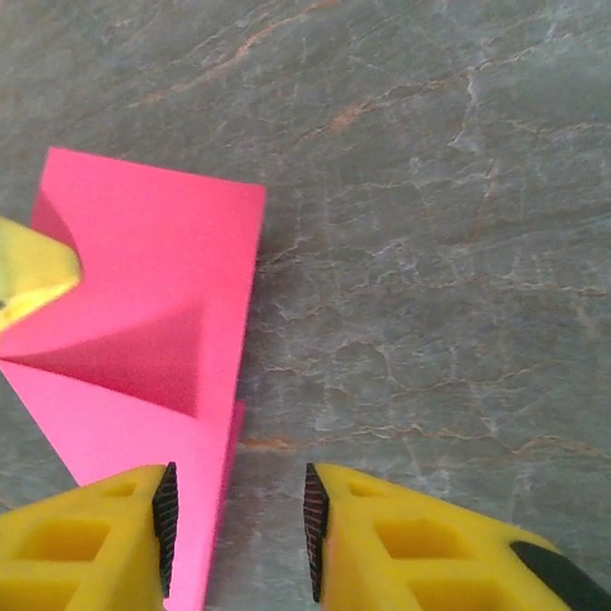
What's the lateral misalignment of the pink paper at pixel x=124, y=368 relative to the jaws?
Estimate: 0.045 m to the left.
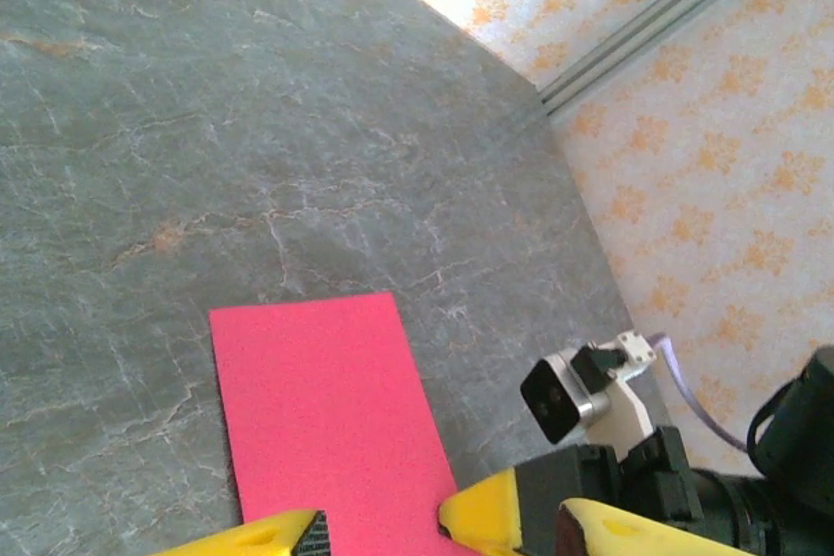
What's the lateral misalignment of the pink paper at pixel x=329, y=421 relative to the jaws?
Estimate: 0.057 m to the left.
